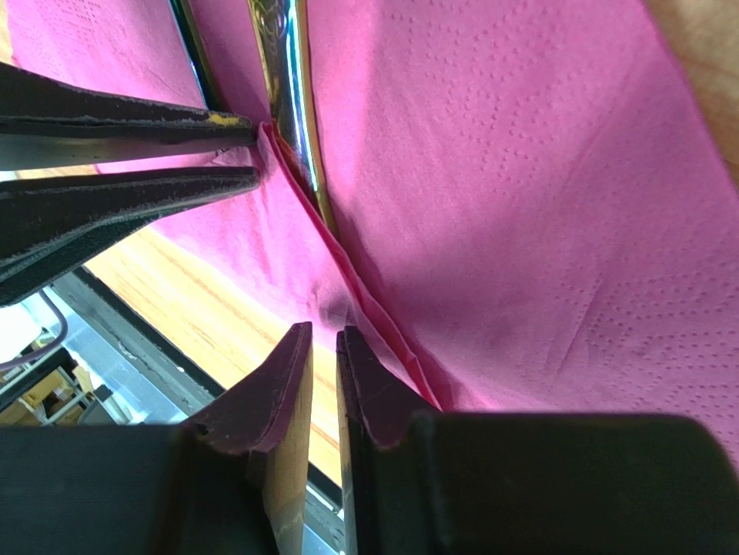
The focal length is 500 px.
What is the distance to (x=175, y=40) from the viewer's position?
122mm

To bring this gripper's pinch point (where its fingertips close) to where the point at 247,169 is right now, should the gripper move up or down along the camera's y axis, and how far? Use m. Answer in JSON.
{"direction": "up", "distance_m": 0.043}

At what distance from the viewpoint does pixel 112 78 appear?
0.504 feet

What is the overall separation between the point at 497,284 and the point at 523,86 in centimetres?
4.2

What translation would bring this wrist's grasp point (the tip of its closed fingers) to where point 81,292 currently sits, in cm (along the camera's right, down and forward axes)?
(-25.2, -0.3, 28.6)

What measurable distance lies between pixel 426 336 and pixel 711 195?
7.2 cm

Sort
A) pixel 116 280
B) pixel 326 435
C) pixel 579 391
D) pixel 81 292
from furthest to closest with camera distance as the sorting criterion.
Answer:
pixel 81 292
pixel 116 280
pixel 326 435
pixel 579 391

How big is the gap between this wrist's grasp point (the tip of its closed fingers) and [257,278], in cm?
3.5

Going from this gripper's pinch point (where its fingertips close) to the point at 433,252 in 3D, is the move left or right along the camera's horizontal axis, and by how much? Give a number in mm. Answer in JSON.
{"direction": "right", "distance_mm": 28}

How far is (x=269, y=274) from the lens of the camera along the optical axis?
0.157 m

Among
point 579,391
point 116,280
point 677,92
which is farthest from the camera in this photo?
point 116,280

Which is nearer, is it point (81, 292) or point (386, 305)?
point (386, 305)

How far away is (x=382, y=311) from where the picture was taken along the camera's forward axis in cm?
13.3

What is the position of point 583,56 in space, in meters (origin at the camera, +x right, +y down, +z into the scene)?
(0.030, -0.031, 0.072)

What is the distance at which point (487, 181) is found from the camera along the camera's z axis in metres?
0.093

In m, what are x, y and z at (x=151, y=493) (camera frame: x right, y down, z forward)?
(-0.014, 0.014, 0.031)

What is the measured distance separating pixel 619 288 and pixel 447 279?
0.114ft

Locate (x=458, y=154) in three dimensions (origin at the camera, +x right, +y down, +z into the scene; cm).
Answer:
(1.6, -2.3, 9.3)

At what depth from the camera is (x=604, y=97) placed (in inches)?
2.88

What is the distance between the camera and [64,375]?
143.94 inches

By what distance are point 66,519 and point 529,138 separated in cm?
8.0

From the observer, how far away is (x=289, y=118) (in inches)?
4.38

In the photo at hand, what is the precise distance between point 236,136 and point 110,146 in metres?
0.028

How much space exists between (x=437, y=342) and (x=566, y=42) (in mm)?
78

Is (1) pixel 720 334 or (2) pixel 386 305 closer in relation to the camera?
(1) pixel 720 334

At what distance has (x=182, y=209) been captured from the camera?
0.358ft

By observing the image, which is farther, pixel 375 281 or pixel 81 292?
pixel 81 292
